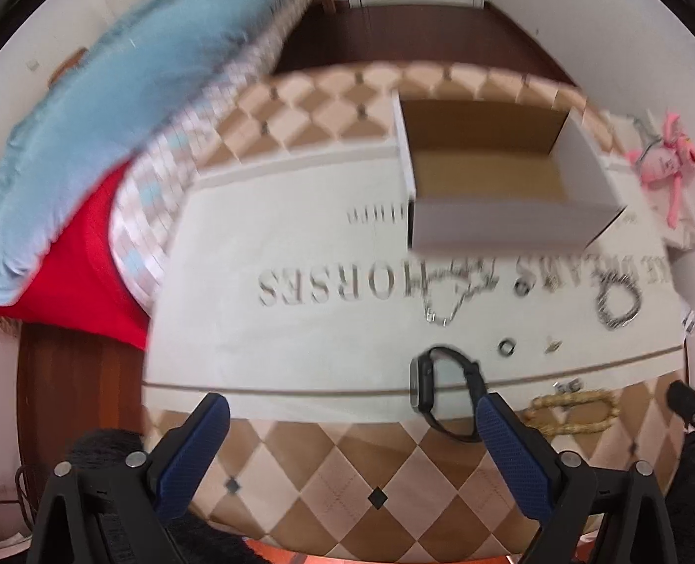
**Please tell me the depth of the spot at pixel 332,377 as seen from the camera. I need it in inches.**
The spot at pixel 332,377 sits about 8.6 in away.

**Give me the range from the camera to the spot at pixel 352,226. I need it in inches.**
10.4 in.

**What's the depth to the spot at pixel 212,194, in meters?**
0.309 m or so.

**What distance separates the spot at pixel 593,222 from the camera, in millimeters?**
It's about 181 mm away.

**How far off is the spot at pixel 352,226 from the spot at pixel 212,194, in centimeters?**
About 17.1 cm apart.

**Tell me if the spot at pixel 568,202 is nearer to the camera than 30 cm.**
Yes.

